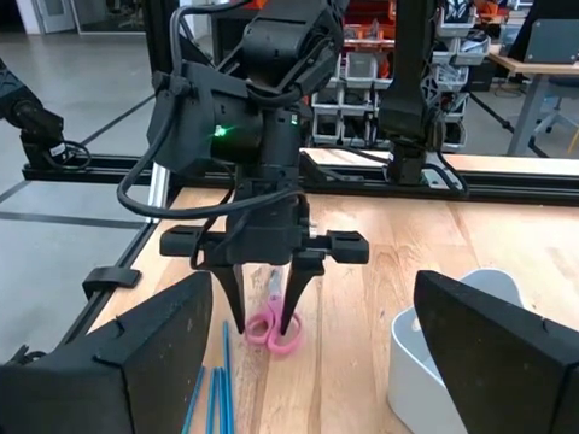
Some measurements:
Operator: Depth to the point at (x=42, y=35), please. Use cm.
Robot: The point at (x=42, y=35) sits about 615.6 cm away.
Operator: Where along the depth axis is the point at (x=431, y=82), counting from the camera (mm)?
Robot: I'd say 535 mm.
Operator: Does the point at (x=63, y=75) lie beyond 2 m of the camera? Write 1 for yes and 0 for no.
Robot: 1
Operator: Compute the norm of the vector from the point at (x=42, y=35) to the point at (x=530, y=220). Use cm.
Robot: roughly 767.9 cm
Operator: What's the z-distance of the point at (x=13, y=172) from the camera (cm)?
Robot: It's 264.6 cm away.
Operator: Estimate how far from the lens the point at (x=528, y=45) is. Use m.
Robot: Roughly 1.857 m.
